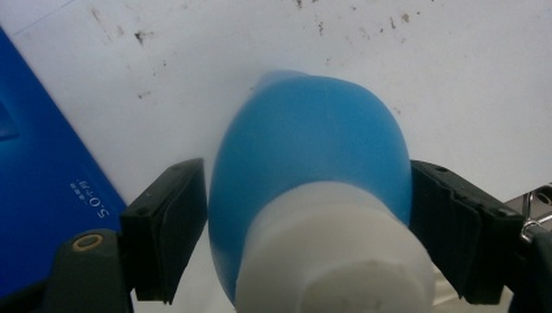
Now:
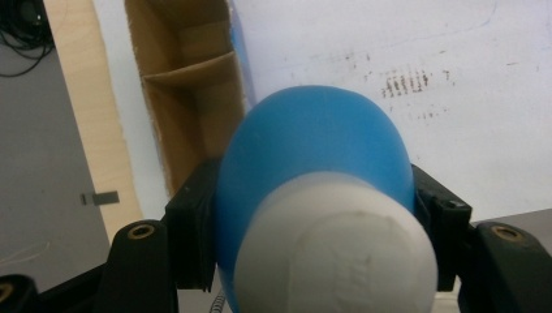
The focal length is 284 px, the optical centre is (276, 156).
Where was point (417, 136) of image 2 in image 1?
[386, 69]
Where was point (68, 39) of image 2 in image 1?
out of view
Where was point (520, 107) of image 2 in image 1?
out of view
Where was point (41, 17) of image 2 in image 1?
out of view
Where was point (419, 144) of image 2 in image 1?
[395, 83]
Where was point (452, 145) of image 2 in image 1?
[459, 68]
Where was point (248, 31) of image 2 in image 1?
out of view
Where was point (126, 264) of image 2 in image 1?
on the gripper
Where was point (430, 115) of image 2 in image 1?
[403, 18]
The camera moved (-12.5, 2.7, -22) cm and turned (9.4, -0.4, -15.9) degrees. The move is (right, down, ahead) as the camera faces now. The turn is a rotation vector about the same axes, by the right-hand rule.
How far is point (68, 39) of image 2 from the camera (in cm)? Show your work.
In image 1: out of view, so can't triangulate
Estimated depth ≈ 45.7 cm
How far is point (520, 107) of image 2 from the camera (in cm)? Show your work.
In image 1: out of view, so can't triangulate
Estimated depth ≈ 43.3 cm
